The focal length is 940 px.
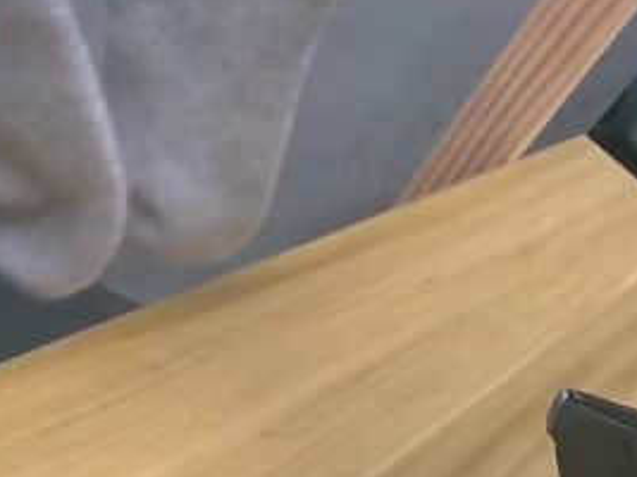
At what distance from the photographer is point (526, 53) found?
1.758 feet

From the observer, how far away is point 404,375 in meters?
0.409

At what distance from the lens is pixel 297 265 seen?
1.470ft

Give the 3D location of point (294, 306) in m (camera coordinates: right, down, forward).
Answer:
(-0.011, 0.031, 0.423)

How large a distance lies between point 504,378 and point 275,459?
0.443ft

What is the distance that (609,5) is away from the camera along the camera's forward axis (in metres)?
0.501

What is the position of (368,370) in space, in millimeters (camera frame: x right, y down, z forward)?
(21, 57, 404)

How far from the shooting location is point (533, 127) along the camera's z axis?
54.9 centimetres

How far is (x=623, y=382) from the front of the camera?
463 millimetres

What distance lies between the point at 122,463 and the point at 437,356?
0.546 ft

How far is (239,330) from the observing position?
1.302 ft

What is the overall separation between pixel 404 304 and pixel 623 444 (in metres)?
0.357

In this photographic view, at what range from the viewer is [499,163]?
1.870 ft

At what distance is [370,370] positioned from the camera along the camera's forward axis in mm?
405

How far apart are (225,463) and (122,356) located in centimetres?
6.0

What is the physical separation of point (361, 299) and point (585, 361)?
0.115 meters

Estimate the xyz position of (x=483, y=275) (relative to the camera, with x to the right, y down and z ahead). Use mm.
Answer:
(84, 20, 500)
